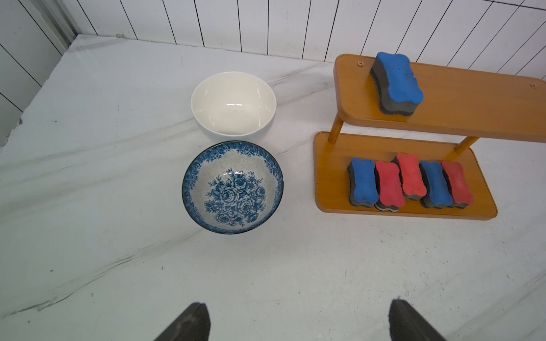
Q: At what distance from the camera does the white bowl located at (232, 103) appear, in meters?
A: 0.381 meters
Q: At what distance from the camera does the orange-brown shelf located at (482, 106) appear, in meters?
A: 0.241 meters
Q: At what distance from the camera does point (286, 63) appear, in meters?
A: 0.480 meters
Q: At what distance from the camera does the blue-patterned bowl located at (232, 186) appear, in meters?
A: 0.326 meters
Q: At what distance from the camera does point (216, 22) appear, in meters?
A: 0.474 meters
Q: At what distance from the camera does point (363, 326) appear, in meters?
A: 0.256 meters
